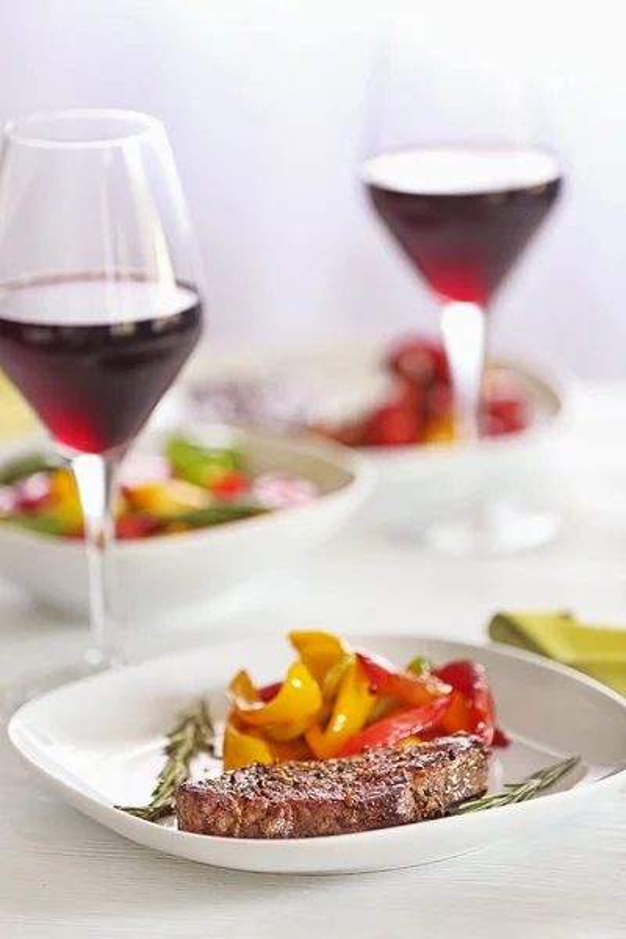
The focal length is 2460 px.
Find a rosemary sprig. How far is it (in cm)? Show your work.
Position in the image: (177, 761)
Opposite edges: (146, 820), (207, 705)
Size in the image = √((207 - 146)² + (820 - 705)²) = 130 px
Actual size ≈ 5.5 cm
Distance = focal length × actual size / size in the image = 2460 × 5.5 / 130 = 104.1 cm
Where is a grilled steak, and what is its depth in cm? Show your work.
Position in the image: (337, 791)
Opposite edges: (177, 816), (487, 766)
Size in the image = √((487 - 177)² + (816 - 766)²) = 314 px
Actual size ≈ 11.8 cm
Distance = focal length × actual size / size in the image = 2460 × 11.8 / 314 = 92.4 cm
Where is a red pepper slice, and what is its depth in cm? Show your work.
Position in the image: (398, 726)
Opposite edges: (337, 755), (449, 701)
Size in the image = √((449 - 337)² + (755 - 701)²) = 124 px
Actual size ≈ 5.1 cm
Distance = focal length × actual size / size in the image = 2460 × 5.1 / 124 = 101.2 cm
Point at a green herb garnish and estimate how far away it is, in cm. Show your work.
Position in the image: (521, 787)
Opposite edges: (460, 813), (579, 761)
Size in the image = √((579 - 460)² + (813 - 761)²) = 130 px
Actual size ≈ 5.1 cm
Distance = focal length × actual size / size in the image = 2460 × 5.1 / 130 = 96.5 cm
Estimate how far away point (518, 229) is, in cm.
134.1
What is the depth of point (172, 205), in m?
1.08
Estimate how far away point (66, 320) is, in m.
1.07
